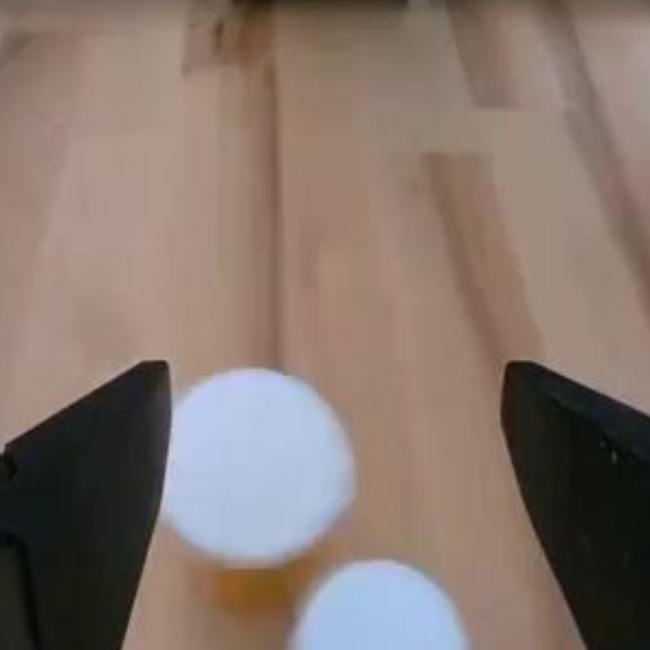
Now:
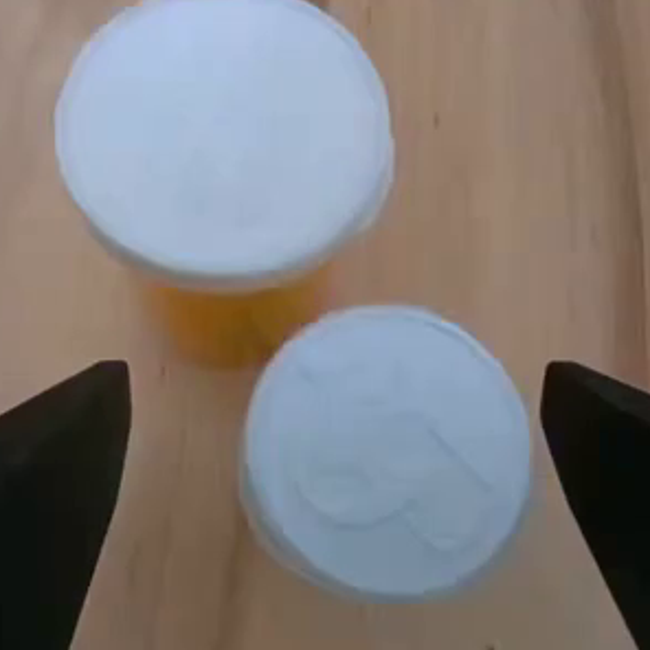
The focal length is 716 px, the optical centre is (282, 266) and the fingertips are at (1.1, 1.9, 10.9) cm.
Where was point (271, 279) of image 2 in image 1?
[290, 558]
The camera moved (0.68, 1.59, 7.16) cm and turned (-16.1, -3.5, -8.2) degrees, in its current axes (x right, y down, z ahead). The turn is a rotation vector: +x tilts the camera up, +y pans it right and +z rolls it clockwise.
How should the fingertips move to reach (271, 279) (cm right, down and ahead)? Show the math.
Same point in image 1: (290, 558)
Lens distortion: small
Corrected for the turn = (290, 558) rotated by (16.1, 3.5, 8.2) degrees = (307, 344)
Shift in y = 344 - 279 = 65 px
Pixels from centre = 344 - 266 = 78 px
Depth = (focal length * move down - pixels from centre * move ahead) / shift = (716 * 1.59 - 78 * 7.16) / 65 = (1138.44 - 558.48) / 65 = 579.96 / 65 = 8.9 cm
Right of the camera = (x - centre x) * depth / focal length = (271 - 282) * 8.9 / 716 = -0.1 cm
Down from the camera = (y - centre y) * depth / focal length = (279 - 266) * 8.9 / 716 = 0.2 cm
From the fingertips = (right, down, depth) - fingertips = (-0.1, 0.2, 8.9) - (1.1, 1.9, 10.9) = (-1.2, -1.7, -2.0) cm
Between the fingers? no
